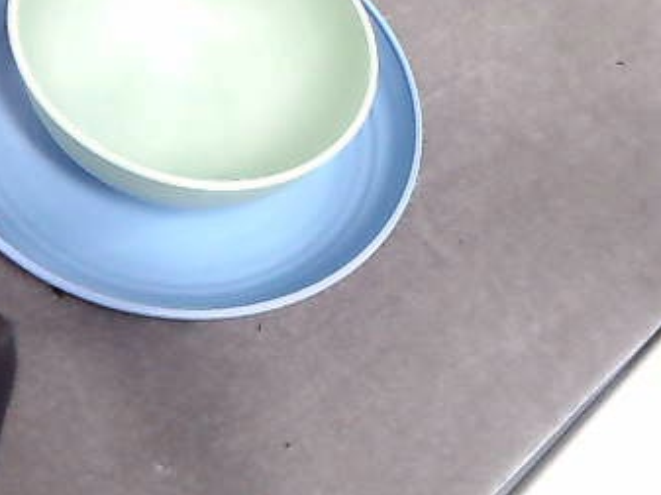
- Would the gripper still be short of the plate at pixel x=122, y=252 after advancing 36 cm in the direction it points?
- no
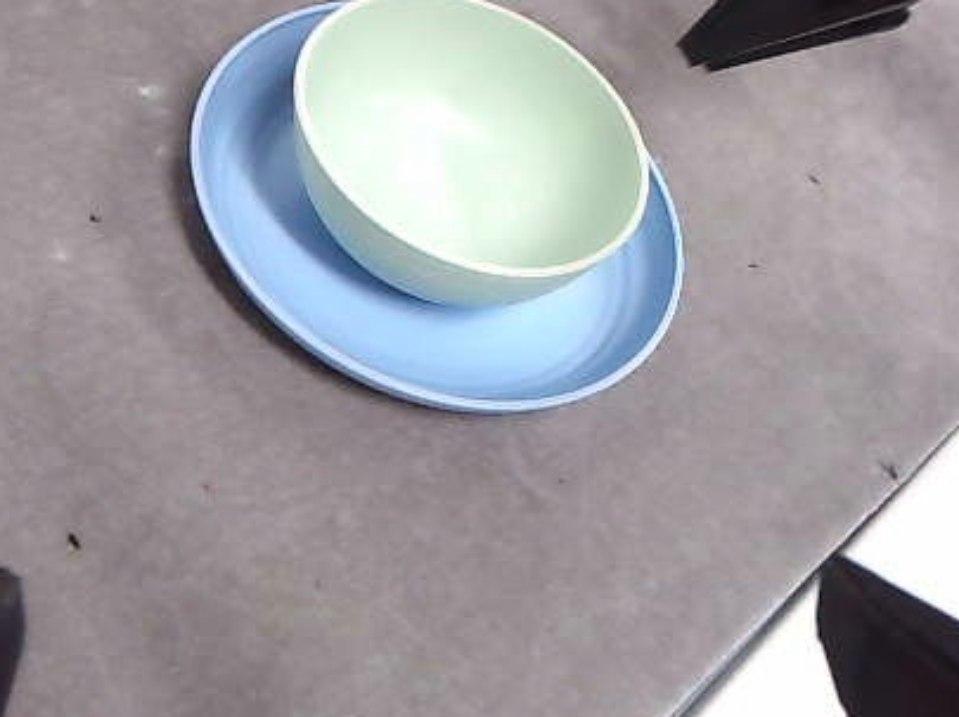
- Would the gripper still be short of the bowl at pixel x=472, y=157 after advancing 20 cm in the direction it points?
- yes
